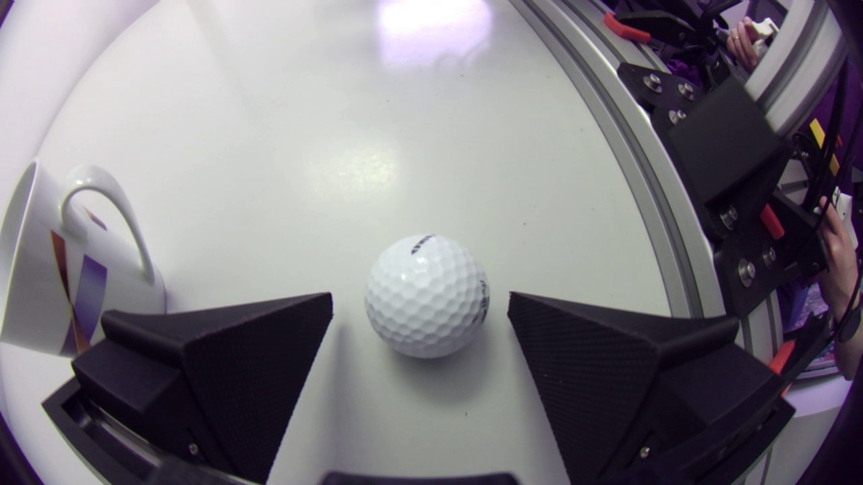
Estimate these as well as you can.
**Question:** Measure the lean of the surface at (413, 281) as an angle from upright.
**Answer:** 80 degrees

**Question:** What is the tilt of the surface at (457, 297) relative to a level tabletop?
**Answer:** 25 degrees

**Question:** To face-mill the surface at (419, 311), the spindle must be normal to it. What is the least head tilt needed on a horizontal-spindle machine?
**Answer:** 68 degrees

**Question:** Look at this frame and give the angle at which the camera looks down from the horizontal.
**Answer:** 68 degrees

